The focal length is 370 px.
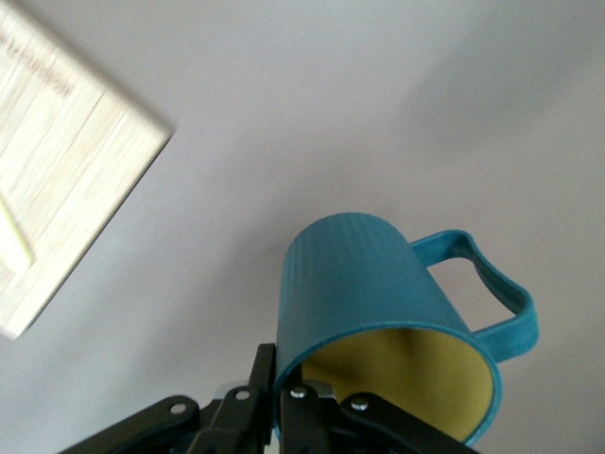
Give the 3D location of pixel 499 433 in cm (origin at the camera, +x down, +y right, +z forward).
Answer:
(29.1, 27.7, 51.4)

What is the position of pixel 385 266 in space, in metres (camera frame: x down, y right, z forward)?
(0.016, 0.034, 0.154)

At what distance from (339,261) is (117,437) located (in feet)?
0.34

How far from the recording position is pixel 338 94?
0.33 meters

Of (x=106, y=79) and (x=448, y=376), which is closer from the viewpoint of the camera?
(x=448, y=376)

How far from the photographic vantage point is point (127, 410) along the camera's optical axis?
0.51 metres

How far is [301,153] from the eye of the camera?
35.6cm

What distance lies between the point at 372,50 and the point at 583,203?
0.872 ft

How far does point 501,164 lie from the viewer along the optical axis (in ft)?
1.17

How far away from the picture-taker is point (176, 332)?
451 millimetres

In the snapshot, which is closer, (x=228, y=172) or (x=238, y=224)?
(x=228, y=172)

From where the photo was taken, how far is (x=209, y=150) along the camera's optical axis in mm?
358

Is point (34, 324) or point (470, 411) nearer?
point (470, 411)

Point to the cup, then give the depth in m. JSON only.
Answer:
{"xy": [378, 304], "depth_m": 0.129}

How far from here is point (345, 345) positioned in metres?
0.21

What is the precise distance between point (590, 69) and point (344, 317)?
34.8 cm

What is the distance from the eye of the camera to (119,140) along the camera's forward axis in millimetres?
341

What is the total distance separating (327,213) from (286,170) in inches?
2.42
